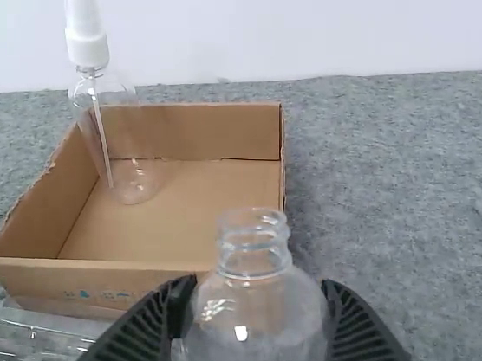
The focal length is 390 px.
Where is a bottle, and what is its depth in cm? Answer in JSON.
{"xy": [105, 103], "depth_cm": 25.4}
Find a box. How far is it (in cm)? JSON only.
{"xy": [68, 244], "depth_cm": 27.9}
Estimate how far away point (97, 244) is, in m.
0.279
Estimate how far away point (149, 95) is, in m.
0.428
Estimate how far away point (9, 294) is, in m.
0.224
